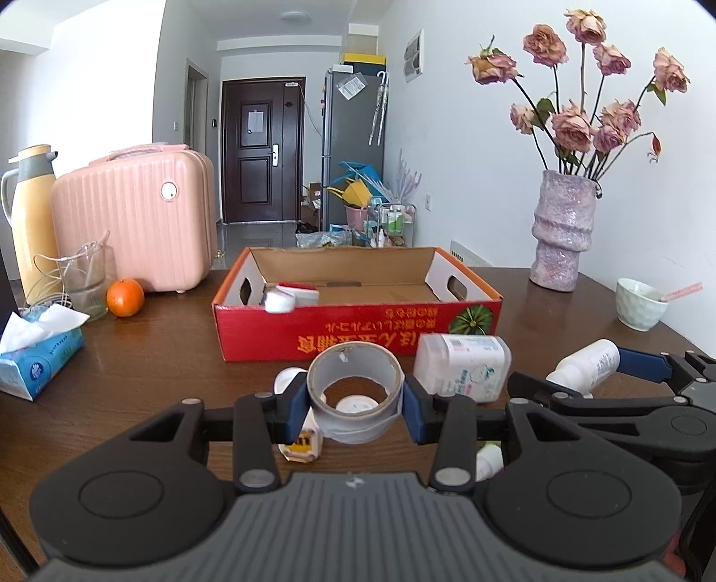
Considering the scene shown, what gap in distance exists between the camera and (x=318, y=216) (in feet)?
11.939

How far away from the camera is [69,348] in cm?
30.7

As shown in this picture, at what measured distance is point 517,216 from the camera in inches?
42.09

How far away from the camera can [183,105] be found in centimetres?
260.6

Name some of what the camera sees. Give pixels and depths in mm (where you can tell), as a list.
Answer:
- open red cardboard box [358, 331]: 356 mm
- tissue pack [36, 354]
- pink suitcase [134, 215]: 433 mm
- glass cup [87, 280]
- brown table [157, 372]: 321 mm
- grey tape roll [358, 428]: 126 mm

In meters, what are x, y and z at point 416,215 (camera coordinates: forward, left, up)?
(2.110, -0.392, 0.539)

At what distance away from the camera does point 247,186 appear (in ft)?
14.278

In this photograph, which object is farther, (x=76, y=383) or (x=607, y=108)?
(x=607, y=108)

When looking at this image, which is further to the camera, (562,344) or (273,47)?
(273,47)

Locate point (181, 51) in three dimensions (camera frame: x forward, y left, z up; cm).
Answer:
(221.7, 166.8, 235.8)

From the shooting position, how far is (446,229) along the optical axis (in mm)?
1661

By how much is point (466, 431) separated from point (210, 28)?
453.5 centimetres

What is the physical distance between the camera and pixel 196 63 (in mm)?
2690

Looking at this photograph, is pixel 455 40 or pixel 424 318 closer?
pixel 424 318

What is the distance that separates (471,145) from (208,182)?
4.063ft

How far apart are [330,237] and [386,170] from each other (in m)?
0.780

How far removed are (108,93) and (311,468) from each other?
10.236 feet

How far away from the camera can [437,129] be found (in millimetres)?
1675
